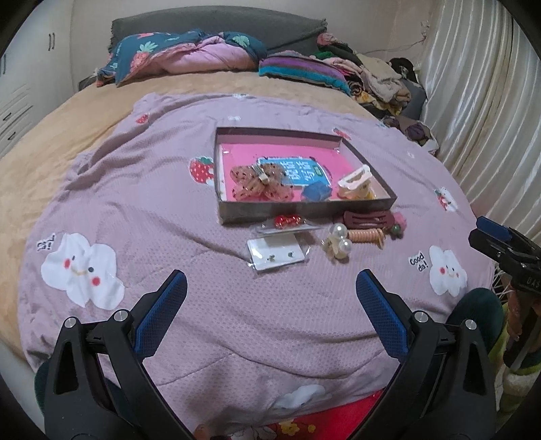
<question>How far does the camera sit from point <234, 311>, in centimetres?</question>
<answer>19.6 centimetres</answer>
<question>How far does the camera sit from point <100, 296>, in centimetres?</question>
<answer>16.7 centimetres</answer>
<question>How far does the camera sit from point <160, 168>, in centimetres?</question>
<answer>32.5 centimetres</answer>
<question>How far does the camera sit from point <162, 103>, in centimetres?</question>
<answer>51.3 centimetres</answer>
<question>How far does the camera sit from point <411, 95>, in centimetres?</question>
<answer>140.5 centimetres</answer>
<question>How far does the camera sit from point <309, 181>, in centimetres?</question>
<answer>36.6 centimetres</answer>
